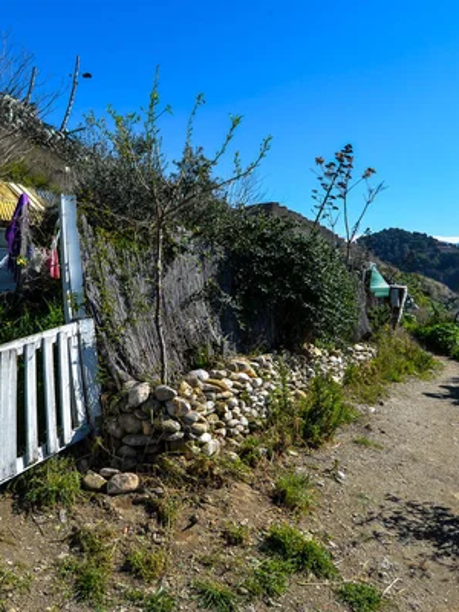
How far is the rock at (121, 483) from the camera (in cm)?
377.9
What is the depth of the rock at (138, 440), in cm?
412.9
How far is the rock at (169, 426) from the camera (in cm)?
403.1
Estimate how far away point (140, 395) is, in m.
4.137
